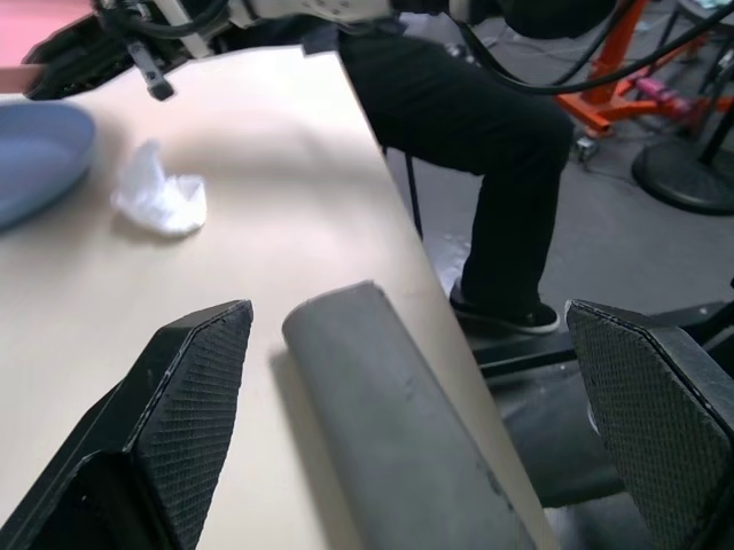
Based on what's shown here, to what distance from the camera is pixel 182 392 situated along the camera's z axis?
6.8cm

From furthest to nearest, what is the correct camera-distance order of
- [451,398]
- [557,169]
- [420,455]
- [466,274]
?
1. [466,274]
2. [557,169]
3. [451,398]
4. [420,455]

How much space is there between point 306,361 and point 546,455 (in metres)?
0.27

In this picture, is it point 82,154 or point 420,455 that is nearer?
point 420,455

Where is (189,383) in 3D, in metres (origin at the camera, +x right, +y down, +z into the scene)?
(-0.028, 0.017, 0.070)

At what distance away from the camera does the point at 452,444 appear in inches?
7.08

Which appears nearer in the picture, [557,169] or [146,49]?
[146,49]

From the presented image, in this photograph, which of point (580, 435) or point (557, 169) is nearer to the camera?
point (580, 435)

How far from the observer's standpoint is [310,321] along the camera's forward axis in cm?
23.2

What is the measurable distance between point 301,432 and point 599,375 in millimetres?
162

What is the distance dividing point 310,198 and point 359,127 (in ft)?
0.39

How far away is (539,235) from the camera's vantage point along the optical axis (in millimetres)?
933

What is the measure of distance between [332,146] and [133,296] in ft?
0.69

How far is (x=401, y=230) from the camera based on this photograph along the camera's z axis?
32.3 cm

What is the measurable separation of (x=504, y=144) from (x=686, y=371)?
832mm

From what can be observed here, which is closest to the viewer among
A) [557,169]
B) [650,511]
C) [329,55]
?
[650,511]

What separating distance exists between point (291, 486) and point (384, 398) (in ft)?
0.19

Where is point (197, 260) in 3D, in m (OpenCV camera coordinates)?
(-0.118, -0.011, 0.311)

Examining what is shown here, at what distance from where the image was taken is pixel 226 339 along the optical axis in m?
0.09

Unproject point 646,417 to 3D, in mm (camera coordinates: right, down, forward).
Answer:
(45, 23, 73)

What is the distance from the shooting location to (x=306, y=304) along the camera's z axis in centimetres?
24.0

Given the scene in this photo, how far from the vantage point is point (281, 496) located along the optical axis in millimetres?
199

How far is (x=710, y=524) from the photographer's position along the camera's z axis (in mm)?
61
